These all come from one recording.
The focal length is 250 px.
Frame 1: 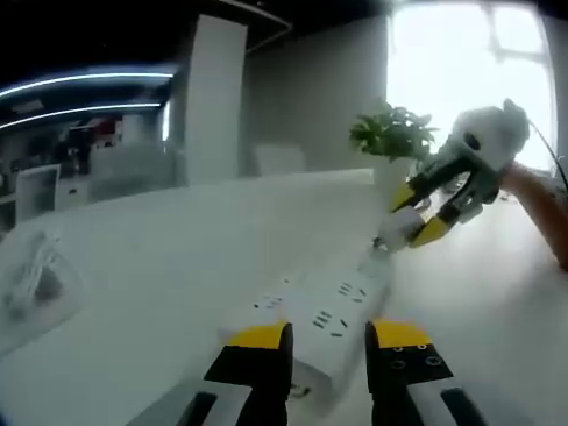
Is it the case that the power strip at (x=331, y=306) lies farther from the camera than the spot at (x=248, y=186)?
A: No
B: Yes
A
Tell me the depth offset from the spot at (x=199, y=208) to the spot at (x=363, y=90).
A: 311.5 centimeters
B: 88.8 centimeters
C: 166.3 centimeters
C
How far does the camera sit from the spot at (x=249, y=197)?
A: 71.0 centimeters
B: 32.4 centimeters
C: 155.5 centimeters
A
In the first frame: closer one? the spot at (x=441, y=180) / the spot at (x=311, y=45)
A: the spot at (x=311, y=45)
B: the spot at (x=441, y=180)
B
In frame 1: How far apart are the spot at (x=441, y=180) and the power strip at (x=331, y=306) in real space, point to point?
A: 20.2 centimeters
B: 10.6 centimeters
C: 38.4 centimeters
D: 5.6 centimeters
A
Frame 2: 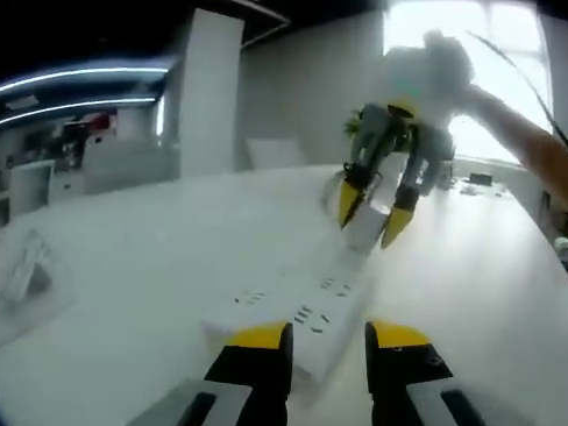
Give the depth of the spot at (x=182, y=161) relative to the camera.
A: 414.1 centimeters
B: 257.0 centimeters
B
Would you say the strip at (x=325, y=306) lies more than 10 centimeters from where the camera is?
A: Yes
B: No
A
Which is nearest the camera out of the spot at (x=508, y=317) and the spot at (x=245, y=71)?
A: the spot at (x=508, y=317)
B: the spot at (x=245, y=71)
A
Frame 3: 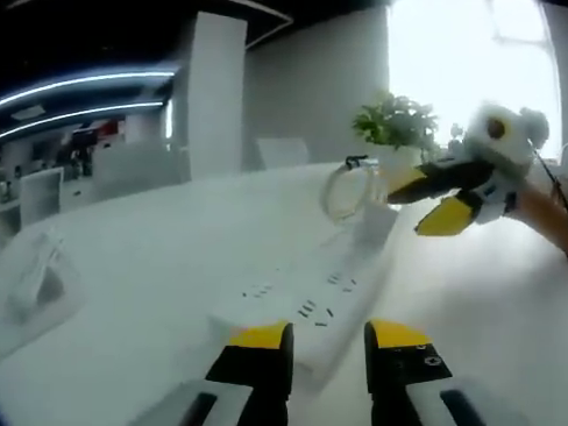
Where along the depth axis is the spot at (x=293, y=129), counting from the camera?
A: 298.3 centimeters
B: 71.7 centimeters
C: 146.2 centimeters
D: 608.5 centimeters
A
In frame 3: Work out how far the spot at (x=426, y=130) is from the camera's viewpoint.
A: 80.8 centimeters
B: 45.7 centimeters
A
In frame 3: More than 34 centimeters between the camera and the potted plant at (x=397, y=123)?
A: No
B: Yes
B
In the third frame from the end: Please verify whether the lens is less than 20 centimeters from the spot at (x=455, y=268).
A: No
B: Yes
A
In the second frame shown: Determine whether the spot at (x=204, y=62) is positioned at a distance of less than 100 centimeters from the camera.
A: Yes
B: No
B
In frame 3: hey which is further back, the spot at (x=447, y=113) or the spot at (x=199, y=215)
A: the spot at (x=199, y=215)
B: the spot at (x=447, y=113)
B
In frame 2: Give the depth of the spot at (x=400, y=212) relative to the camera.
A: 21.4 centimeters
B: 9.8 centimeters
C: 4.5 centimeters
A
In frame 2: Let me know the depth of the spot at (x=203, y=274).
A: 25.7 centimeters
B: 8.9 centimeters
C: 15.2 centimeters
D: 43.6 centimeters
A
